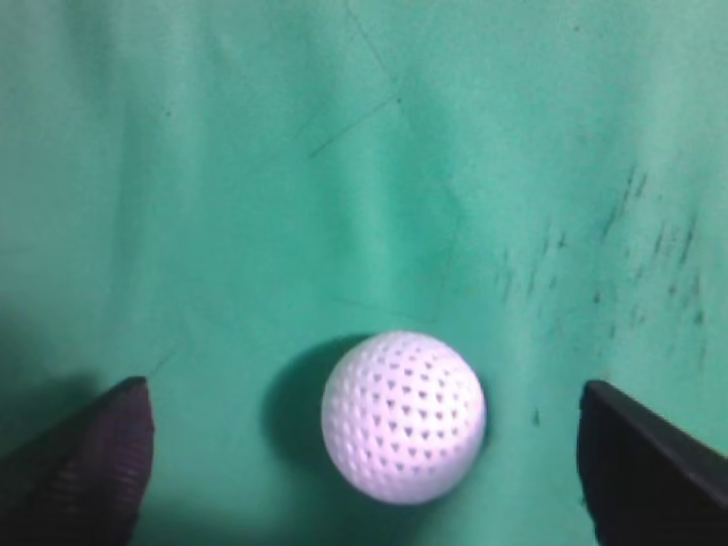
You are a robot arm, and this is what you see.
depth of the surface at x=112, y=477 = 9.8 cm
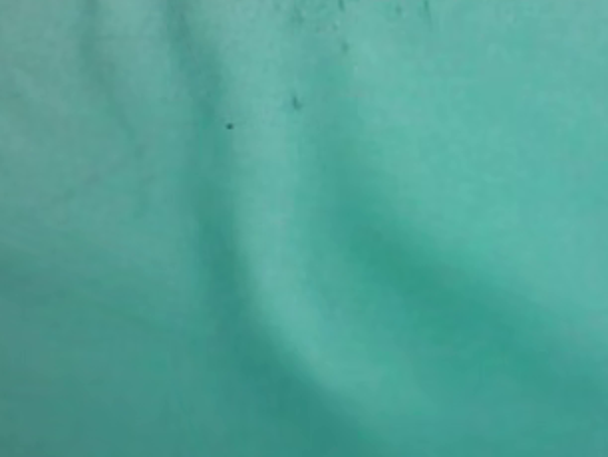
depth of the surface at x=120, y=412 = 27.3 cm
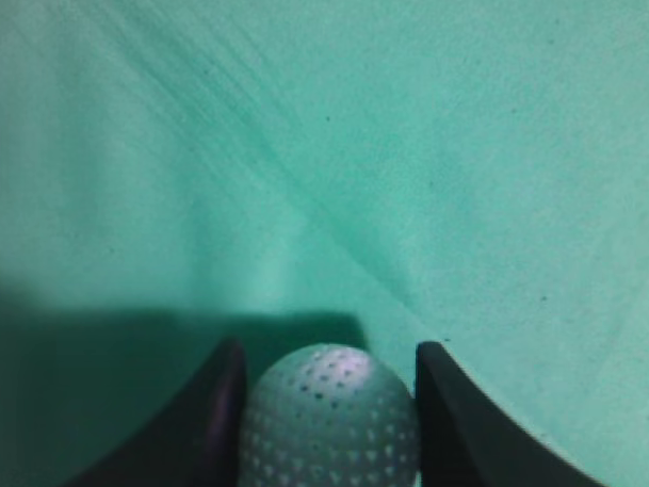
depth of the surface at x=236, y=406 = 10.0 cm
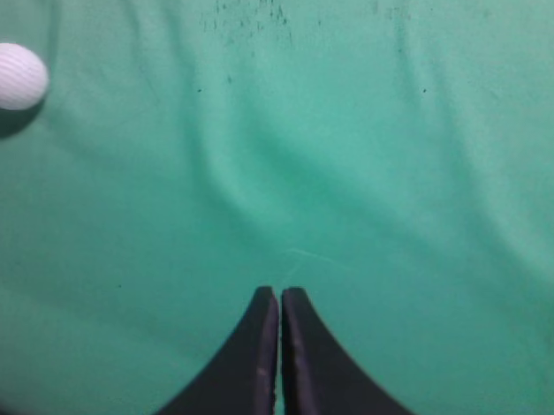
depth of the surface at x=541, y=10 = 25.3 cm
